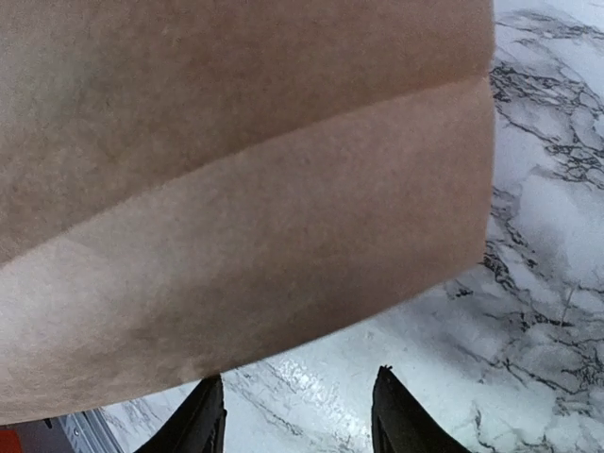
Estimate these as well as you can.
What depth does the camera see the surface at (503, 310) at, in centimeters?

12.5

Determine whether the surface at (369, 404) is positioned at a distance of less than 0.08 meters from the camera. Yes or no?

No

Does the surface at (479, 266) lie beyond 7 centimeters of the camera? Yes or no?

Yes

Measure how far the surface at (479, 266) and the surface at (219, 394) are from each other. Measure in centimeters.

12.3

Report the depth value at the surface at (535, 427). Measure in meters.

0.103

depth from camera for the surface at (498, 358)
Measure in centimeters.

12.1

